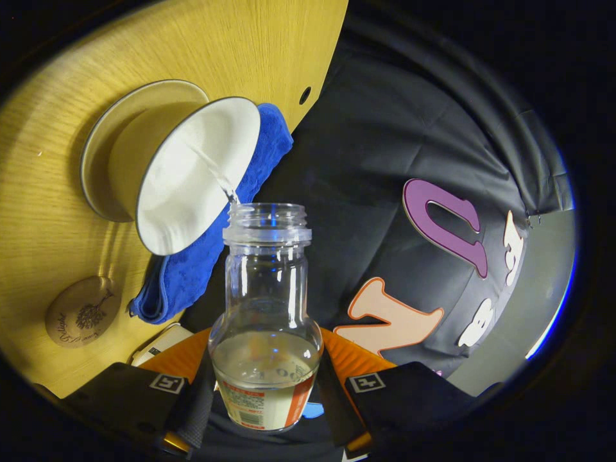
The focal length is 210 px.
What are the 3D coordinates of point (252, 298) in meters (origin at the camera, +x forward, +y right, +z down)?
(0.081, -0.023, 0.032)

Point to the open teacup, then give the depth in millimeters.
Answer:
(191, 179), 117 millimeters

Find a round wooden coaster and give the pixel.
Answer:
[82, 312]

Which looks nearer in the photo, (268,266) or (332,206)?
(268,266)

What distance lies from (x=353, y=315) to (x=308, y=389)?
381 mm

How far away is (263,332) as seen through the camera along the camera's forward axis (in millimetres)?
76

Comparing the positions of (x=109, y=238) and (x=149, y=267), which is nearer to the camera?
(x=109, y=238)

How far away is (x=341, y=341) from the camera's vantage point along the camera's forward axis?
0.103 metres

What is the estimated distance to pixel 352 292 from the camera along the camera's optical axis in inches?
17.00

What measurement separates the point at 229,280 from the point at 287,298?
2.7cm

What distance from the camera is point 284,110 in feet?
1.159

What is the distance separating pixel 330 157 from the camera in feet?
1.547

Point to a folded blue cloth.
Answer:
(207, 256)

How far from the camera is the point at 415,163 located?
457mm

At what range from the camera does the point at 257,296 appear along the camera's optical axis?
81 millimetres

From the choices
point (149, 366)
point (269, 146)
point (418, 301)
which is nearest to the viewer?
point (149, 366)

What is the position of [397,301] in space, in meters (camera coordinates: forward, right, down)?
(0.432, 0.221, 0.185)

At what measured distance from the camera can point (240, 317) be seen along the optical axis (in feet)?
0.261

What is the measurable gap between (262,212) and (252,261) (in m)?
0.023

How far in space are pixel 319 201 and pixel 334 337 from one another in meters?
0.385
